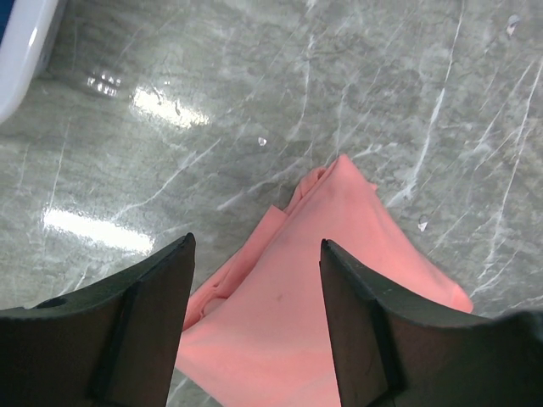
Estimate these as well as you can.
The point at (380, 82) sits 28.4 centimeters from the camera.
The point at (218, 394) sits 27.5 centimeters from the camera.
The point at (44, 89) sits 23.3 centimeters from the camera.
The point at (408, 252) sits 27.3 centimeters from the camera.
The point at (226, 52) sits 25.4 centimeters from the camera.
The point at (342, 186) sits 25.3 centimeters from the camera.
